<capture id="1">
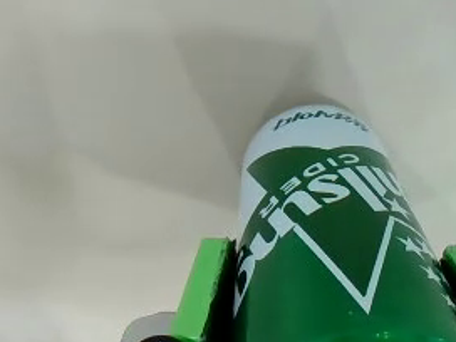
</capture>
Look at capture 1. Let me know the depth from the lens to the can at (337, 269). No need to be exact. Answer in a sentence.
The can at (337, 269) sits about 11cm away.
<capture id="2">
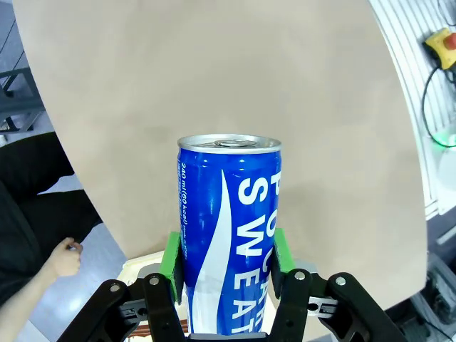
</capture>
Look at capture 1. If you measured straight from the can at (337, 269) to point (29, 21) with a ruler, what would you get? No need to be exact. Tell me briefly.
Estimated: 14cm.
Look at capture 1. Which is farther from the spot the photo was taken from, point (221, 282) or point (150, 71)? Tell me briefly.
Probably point (150, 71).
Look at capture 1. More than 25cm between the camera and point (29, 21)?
no
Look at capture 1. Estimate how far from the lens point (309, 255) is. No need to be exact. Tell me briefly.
12cm or so.
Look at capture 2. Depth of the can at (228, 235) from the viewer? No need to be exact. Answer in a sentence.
The depth is 11cm.
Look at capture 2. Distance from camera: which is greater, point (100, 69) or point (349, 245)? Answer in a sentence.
Point (349, 245) is more distant.
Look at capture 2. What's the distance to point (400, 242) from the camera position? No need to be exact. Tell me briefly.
Around 44cm.
